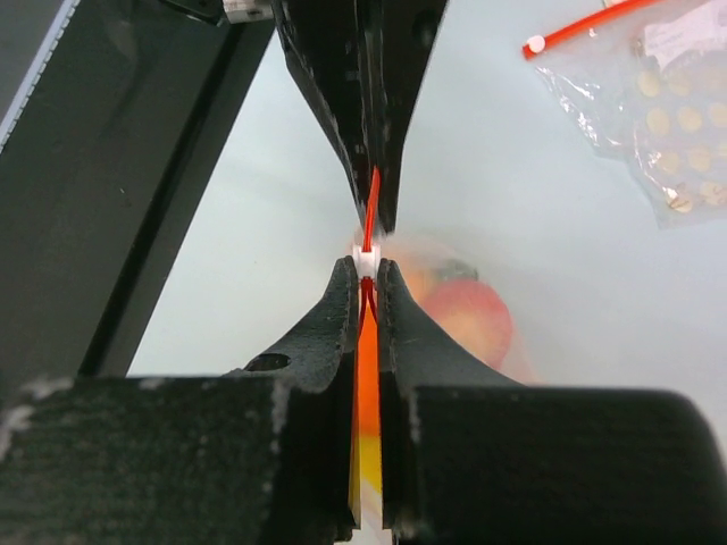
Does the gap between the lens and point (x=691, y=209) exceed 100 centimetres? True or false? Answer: false
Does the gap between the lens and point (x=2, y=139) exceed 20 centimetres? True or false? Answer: true
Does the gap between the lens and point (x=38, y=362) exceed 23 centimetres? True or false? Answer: true
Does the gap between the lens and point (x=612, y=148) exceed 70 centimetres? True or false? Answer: false
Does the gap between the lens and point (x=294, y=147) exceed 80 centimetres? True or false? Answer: false
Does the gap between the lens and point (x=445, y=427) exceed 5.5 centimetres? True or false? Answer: false
